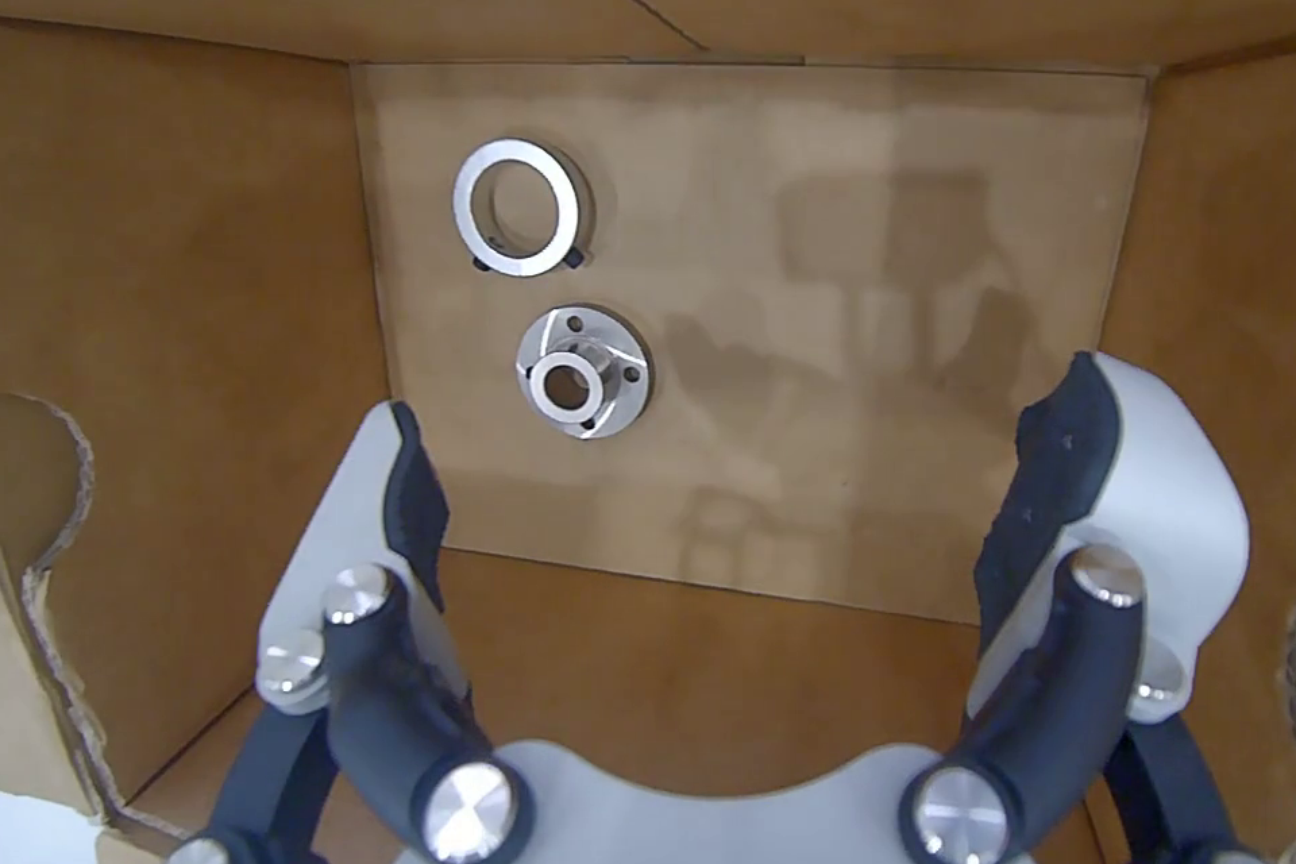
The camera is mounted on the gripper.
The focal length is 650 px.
- What's the grasp width for the silver flanged metal hub? No need to be exact. Answer in a sentence.
- The span of the silver flanged metal hub from edge to edge is 2 inches.
- So how far away from us is the silver flanged metal hub in this picture? No need to be exact. Answer in a sentence.
- Relative to the camera, the silver flanged metal hub sits at a depth of 10 inches.
